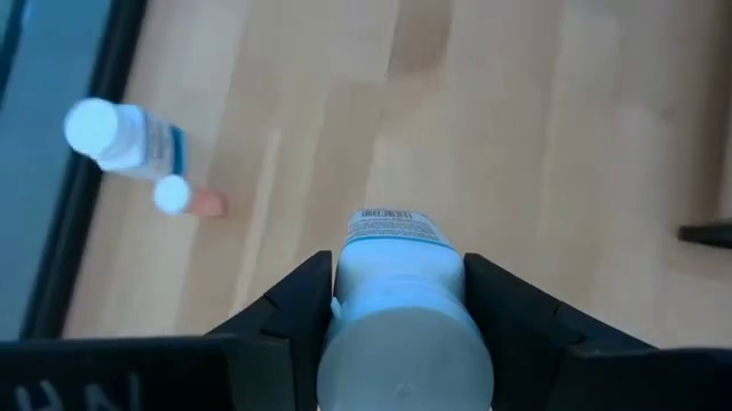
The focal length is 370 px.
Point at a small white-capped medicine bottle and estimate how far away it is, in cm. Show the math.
Position in the image: (133, 143)
Edge pixels: (119, 173), (131, 105)
Size in pixels = √((131 - 119)² + (173 - 105)²) = 69 px
Real size ≈ 5.0 cm
Distance = focal length · real size / size in pixels = 370 · 5.0 / 69 = 26.8 cm
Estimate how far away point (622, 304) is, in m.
0.281
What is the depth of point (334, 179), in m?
0.315
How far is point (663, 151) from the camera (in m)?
0.292
